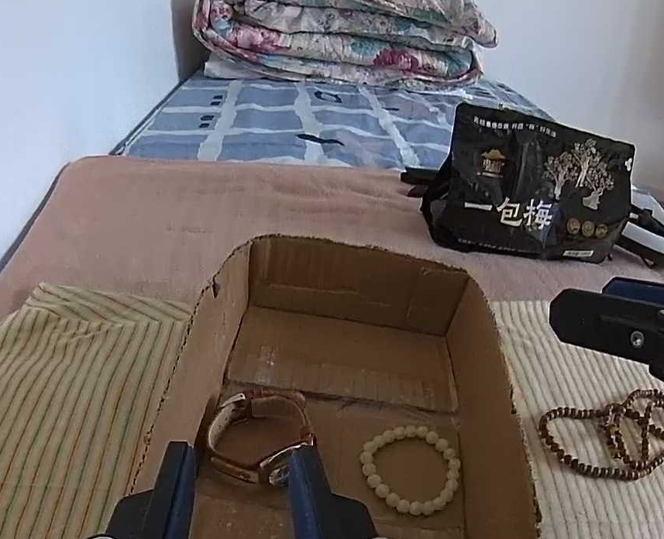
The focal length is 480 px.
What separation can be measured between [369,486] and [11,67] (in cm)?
49.2

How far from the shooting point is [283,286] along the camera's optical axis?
34.8cm

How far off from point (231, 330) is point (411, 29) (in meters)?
1.02

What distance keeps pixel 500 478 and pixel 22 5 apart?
582mm

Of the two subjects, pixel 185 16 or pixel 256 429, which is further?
pixel 185 16

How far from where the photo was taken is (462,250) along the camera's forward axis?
485 millimetres

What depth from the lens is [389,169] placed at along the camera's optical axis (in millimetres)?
658

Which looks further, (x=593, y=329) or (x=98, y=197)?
(x=98, y=197)

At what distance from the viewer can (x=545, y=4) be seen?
143.2 cm

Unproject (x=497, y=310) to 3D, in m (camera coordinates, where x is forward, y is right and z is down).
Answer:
(0.399, 0.145, 0.032)

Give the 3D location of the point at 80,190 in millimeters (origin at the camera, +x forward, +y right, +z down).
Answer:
(483, -278, -97)

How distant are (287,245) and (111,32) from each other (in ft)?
1.83

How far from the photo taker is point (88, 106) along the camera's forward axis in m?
0.58

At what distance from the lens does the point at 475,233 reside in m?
0.48

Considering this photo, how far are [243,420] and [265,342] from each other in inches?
2.62

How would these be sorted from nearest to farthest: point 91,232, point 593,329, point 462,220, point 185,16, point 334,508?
point 334,508 < point 593,329 < point 91,232 < point 462,220 < point 185,16

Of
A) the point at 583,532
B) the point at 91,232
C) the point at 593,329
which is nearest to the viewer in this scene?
the point at 593,329

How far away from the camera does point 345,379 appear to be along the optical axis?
0.30m

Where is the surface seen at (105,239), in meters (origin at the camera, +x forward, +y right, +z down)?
(0.420, -0.213, -0.033)

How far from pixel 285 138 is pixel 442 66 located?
63.0 centimetres

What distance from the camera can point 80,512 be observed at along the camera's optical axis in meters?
0.20

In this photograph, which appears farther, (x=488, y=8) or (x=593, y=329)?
(x=488, y=8)

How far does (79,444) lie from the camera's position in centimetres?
23.5
